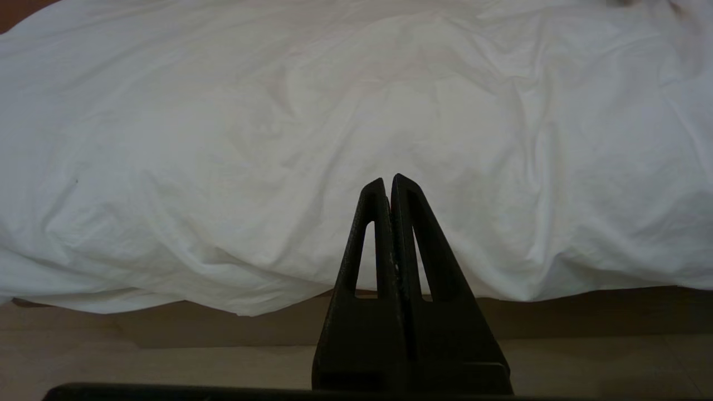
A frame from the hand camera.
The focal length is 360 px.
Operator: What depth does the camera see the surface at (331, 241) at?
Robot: 0.415 m.
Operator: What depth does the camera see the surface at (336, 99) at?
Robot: 0.460 m.
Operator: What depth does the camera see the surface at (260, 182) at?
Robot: 0.431 m.
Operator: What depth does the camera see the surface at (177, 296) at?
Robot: 0.511 m.
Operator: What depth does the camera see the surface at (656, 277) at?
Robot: 0.424 m.
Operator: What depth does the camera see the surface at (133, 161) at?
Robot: 0.436 m.
